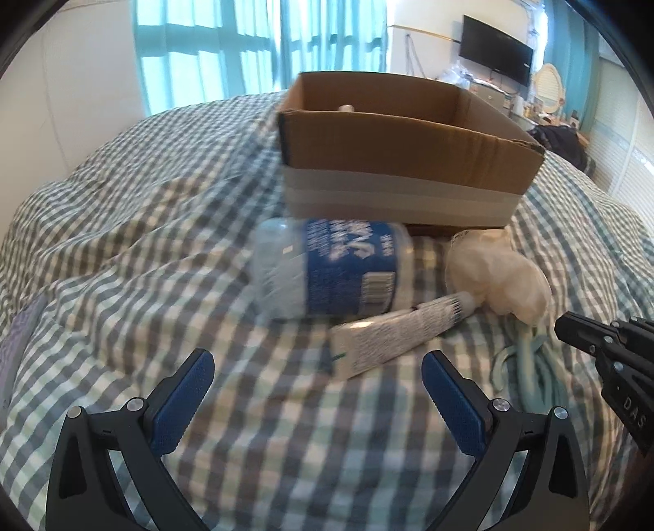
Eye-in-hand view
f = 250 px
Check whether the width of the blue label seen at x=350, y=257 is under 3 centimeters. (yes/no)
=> No
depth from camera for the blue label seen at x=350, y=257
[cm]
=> Somewhere near 13.1 centimeters.
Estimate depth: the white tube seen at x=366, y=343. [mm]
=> Approximately 128 millimeters.
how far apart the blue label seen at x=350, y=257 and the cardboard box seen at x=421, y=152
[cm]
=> Approximately 8.9 centimeters.
